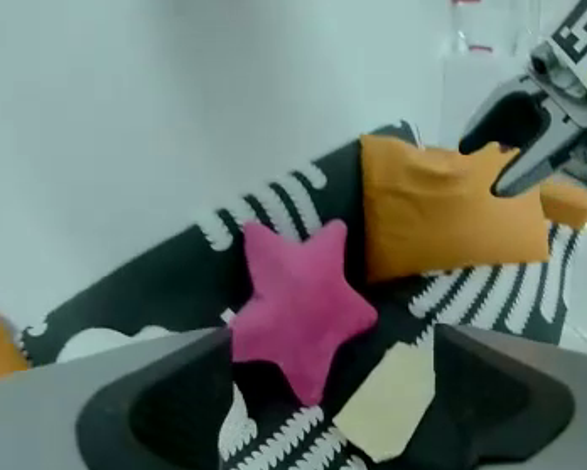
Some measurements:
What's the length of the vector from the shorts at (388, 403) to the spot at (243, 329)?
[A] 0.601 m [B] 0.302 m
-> [B] 0.302 m
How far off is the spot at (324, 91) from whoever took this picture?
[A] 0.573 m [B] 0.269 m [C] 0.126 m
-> [A] 0.573 m
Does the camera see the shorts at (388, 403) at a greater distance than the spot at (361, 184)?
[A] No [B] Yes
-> [A] No
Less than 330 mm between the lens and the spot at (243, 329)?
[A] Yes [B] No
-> [B] No
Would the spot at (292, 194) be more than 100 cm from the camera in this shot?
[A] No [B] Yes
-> [A] No
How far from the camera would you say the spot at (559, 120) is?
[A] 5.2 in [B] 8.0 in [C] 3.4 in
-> [A] 5.2 in
